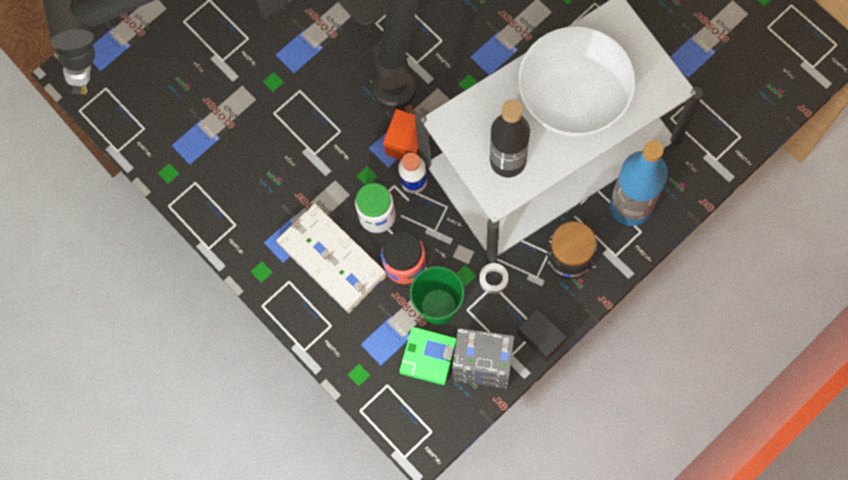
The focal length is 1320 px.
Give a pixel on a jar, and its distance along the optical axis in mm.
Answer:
[403,257], 2225 mm

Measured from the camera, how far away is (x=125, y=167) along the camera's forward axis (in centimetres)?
238.9

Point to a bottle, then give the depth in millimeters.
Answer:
(412, 173), 2268 millimeters

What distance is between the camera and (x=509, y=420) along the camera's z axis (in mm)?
2849

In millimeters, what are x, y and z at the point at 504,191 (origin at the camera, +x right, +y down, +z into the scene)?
(129, -78, 2105)

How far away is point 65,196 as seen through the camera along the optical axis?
302.1 centimetres

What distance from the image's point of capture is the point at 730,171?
234.5cm

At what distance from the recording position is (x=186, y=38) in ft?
8.045

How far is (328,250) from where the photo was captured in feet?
7.537

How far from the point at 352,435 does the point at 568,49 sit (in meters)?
1.097

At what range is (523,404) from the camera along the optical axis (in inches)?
112.46

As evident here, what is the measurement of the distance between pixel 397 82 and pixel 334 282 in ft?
1.195

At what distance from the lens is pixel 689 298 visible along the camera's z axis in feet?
9.529

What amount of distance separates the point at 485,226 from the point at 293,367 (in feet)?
2.486

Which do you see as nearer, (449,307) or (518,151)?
(518,151)

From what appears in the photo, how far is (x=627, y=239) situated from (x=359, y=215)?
0.474m

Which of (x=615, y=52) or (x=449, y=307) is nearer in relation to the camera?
(x=615, y=52)

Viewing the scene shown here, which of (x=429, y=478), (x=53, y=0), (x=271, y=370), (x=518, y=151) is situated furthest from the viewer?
(x=271, y=370)

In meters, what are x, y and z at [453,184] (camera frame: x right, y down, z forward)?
(0.053, -0.099, 2.350)
